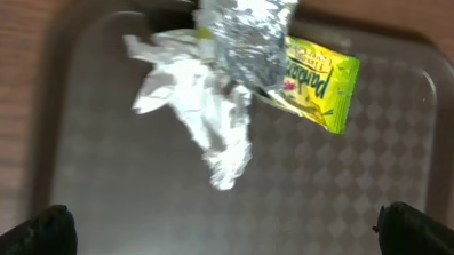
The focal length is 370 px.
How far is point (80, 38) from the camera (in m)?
0.23
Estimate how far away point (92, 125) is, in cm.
23.2
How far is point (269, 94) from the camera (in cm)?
23.1
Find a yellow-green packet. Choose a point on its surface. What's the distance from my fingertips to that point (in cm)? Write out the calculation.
Where the fingertips would meet: pixel (220, 223), depth ≈ 9.5 cm
Yellow-green packet: pixel (315, 96), depth ≈ 25.8 cm
Forward = object depth - fingertip depth = 25.8 - 9.5 = 16.3 cm
Right of the fingertips ≈ 6.4 cm
Down from the fingertips ≈ -3.1 cm
Distance = sqrt(forward^2 + right^2 + down^2) = sqrt(16.3^2 + 6.4^2 + (-3.1)^2) = 17.8 cm
